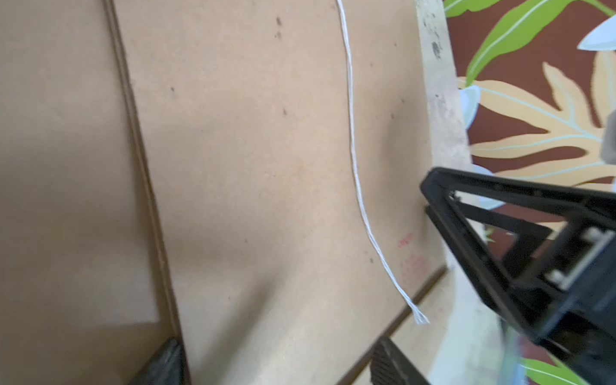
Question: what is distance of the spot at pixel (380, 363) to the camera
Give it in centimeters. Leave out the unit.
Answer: 9.4

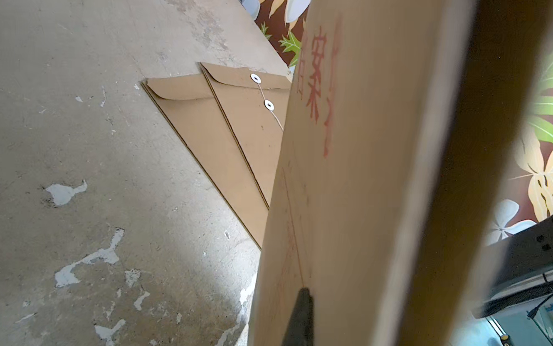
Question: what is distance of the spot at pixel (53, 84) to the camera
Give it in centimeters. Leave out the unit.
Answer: 34.3

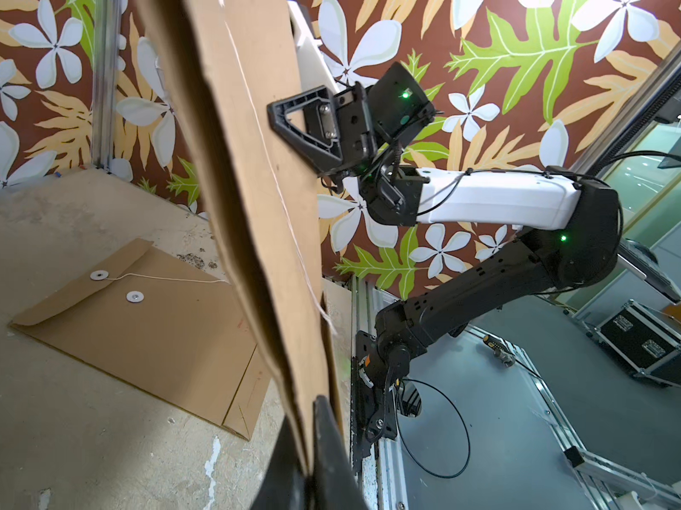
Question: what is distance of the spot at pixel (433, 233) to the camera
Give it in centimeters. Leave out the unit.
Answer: 74.0

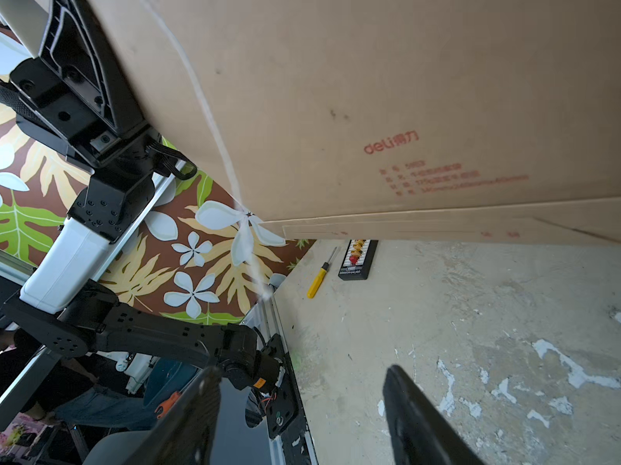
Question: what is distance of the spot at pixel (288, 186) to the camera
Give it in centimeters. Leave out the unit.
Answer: 18.2

